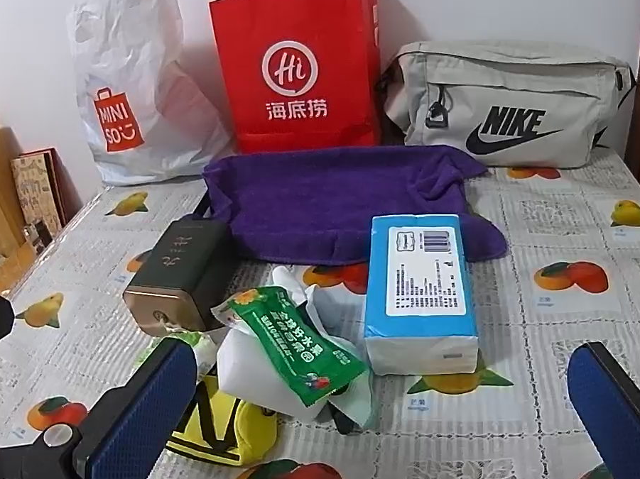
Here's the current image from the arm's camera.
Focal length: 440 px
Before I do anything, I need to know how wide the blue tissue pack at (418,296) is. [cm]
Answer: 8.7 cm.
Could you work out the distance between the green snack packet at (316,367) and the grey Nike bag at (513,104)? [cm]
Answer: 45.6 cm.
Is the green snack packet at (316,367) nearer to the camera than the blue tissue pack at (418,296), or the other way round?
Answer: The green snack packet.
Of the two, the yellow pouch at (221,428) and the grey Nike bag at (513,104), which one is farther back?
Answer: The grey Nike bag.
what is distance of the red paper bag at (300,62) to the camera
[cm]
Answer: 59.2 cm.
